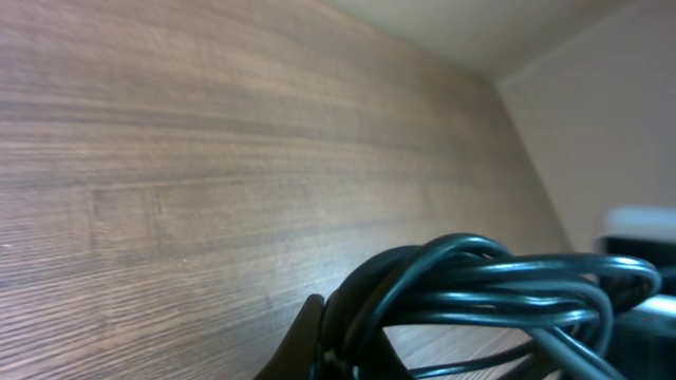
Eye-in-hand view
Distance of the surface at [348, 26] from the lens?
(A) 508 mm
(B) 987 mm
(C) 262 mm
(A) 508 mm
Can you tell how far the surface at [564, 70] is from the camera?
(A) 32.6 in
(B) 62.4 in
(A) 32.6 in
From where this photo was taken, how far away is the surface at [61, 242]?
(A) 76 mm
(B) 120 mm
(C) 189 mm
(C) 189 mm
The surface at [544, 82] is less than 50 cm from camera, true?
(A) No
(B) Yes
(A) No
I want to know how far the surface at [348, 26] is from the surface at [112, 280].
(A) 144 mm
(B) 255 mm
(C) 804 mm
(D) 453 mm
(D) 453 mm
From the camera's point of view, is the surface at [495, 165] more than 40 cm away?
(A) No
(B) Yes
(B) Yes
